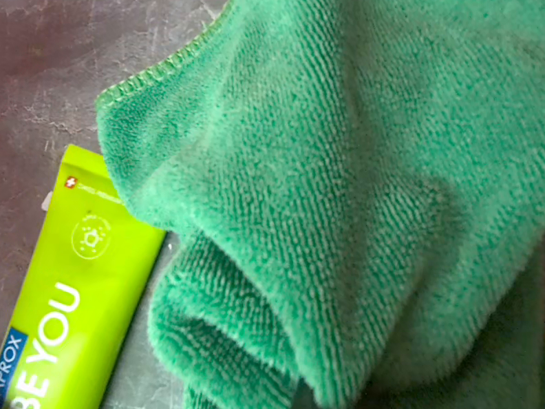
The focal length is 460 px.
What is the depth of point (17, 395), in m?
0.155
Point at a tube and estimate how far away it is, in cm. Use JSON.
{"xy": [95, 255], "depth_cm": 15.8}
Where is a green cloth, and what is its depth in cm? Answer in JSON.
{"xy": [356, 148], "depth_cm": 10.9}
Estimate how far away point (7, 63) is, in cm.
23.2
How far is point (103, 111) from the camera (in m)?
0.153
